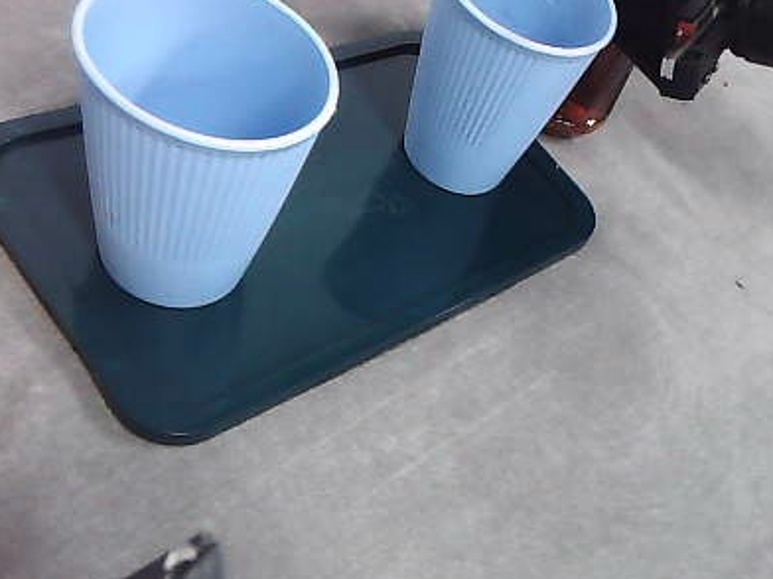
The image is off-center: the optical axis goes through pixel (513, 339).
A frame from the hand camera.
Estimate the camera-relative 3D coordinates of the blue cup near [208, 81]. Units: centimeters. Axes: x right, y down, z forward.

[-11.7, -9.9, 34.4]

